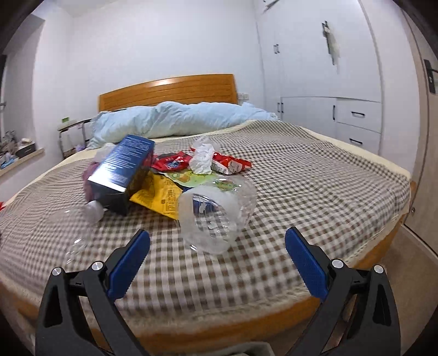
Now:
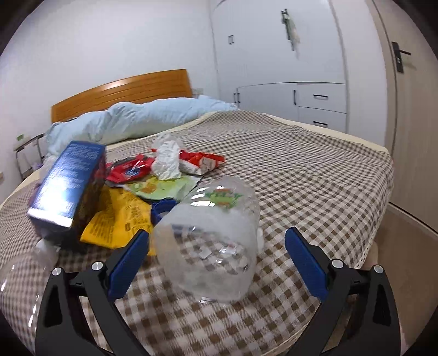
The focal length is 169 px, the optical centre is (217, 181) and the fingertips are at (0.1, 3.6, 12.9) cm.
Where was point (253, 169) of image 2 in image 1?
[272, 175]
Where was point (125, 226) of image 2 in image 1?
[161, 201]
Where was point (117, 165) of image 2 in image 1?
[161, 157]
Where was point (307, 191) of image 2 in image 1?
[309, 198]
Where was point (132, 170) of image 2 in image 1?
[173, 163]
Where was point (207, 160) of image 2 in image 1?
[235, 163]
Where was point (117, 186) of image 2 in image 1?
[160, 173]
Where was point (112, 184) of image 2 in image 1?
[156, 171]
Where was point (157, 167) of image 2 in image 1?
[193, 163]
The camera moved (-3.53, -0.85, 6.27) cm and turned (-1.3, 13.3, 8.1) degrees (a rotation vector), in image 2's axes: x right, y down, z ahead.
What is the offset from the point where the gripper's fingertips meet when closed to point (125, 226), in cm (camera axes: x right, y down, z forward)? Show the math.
Same point in image 1: (161, 201)
Lens distortion: too large to triangulate
Depth by eye ≈ 15.6 cm
Right of the camera ≈ -9.9 cm
Down from the camera ≈ 4.8 cm
From the fingertips = (right, down, depth) - fingertips = (-9.9, 4.8, 15.6) - (0.1, 3.6, 12.9) = (-10.0, 1.2, 2.7) cm
Between the fingers? no
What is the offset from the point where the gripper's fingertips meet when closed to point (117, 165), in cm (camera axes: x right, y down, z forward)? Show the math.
Same point in image 1: (161, 157)
Lens distortion: too large to triangulate
Depth by eye ≈ 25.1 cm
Right of the camera ≈ -17.0 cm
Down from the camera ≈ -2.8 cm
From the fingertips = (right, down, depth) - fingertips = (-17.0, -2.8, 25.1) - (0.1, 3.6, 12.9) = (-17.1, -6.4, 12.2) cm
Between the fingers? no
